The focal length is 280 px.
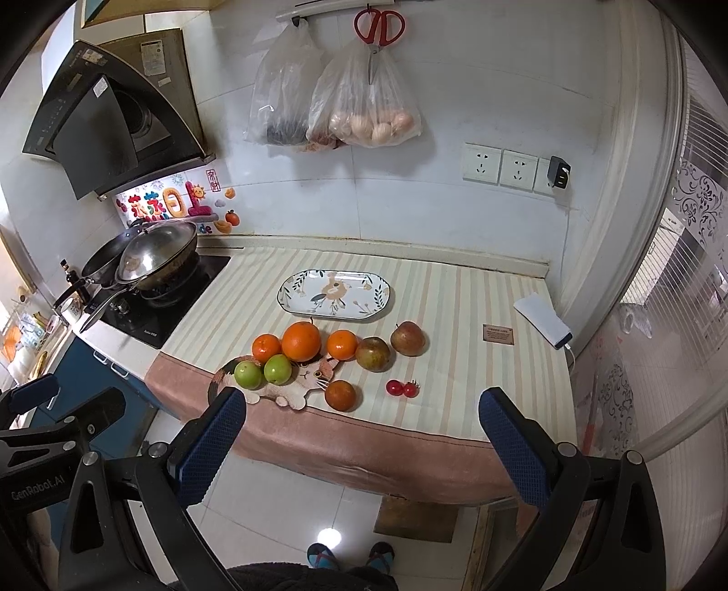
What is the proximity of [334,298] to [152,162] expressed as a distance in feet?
2.470

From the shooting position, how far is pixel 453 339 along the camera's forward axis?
589 millimetres

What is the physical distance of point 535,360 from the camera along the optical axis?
1.727 ft

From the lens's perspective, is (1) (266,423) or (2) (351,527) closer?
(1) (266,423)

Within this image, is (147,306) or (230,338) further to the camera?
(147,306)

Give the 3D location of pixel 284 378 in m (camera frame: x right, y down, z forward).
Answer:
(-0.151, 0.135, 0.526)

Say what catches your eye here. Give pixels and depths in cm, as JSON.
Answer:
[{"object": "empty patterned oval plate", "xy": [335, 296], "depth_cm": 70.1}, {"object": "small card", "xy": [498, 334], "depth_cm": 58.5}, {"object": "dark orange fruit", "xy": [340, 395], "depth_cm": 47.1}, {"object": "white power bank", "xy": [542, 320], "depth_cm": 58.5}]

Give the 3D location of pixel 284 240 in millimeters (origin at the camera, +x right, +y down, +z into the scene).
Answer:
(-248, -222, 863)

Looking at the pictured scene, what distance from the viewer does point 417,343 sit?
545 millimetres

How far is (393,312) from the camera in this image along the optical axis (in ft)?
2.152

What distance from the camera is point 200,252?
0.951 metres

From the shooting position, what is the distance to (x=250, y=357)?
0.596 m

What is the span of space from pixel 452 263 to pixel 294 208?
48.6 cm

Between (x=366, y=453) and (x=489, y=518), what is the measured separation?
2.831 ft

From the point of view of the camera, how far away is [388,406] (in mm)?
496

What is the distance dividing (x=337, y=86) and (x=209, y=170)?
0.527 metres

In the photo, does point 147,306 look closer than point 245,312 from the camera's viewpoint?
No

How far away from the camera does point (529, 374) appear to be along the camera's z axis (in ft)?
1.663
